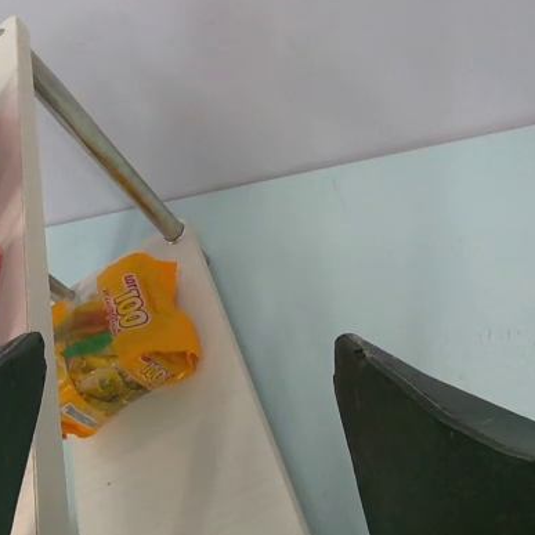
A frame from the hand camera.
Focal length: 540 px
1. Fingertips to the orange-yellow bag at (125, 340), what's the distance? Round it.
That's about 14 inches.
